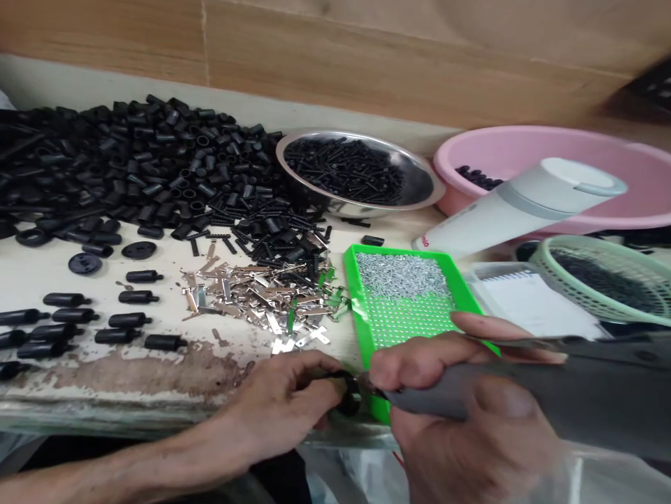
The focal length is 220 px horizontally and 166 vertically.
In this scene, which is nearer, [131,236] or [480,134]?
[131,236]

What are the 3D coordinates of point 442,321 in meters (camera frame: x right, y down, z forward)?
(0.125, 0.115, 0.332)

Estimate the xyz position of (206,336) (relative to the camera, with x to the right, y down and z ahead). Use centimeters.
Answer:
(-13.5, 12.1, 20.8)

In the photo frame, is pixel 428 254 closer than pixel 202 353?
No

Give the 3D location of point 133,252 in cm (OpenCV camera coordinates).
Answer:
(-24.7, 0.0, 21.7)

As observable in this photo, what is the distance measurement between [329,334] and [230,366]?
0.118 meters

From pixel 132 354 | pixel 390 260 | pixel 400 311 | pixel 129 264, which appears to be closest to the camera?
pixel 132 354

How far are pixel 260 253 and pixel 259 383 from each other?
193 millimetres

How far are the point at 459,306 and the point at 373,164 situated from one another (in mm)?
343

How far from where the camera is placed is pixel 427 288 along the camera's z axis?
352mm

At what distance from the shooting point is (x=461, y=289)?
1.153 ft

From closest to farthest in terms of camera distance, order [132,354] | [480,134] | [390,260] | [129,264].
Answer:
[132,354] → [129,264] → [390,260] → [480,134]

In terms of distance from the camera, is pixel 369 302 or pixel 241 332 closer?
pixel 241 332

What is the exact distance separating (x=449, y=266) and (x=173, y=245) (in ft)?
1.262

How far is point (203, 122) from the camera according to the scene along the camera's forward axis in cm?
33.9

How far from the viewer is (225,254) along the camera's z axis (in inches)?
10.93

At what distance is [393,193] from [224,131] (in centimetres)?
35.0

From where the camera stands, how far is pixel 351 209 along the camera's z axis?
1.280 feet

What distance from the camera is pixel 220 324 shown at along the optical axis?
0.221m

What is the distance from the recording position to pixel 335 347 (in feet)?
0.860

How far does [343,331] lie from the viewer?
0.911ft

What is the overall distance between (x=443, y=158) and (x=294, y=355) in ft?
1.510

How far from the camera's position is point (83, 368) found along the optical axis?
0.146 m
